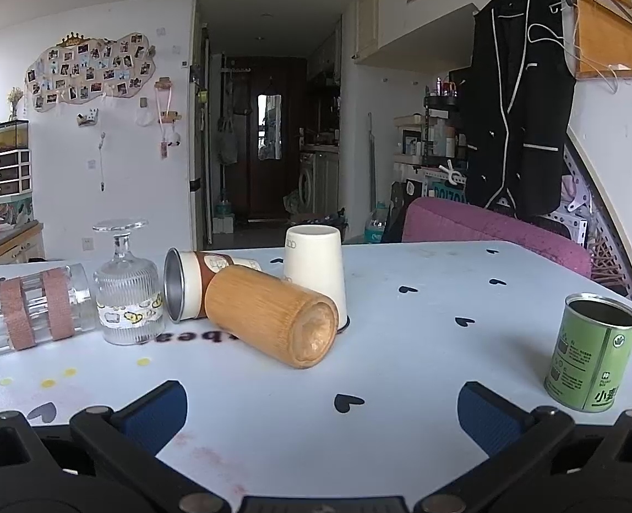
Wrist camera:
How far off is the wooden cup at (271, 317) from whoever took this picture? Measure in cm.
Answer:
~34.2 centimetres
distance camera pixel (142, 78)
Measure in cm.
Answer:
~224.7 centimetres
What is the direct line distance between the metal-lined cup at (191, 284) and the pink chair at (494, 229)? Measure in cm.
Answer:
~80.0 centimetres
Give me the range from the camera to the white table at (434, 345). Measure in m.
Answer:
~0.403 metres
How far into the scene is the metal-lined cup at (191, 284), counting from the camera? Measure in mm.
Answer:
~411 millimetres
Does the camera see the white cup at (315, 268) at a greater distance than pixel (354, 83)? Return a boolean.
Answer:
false
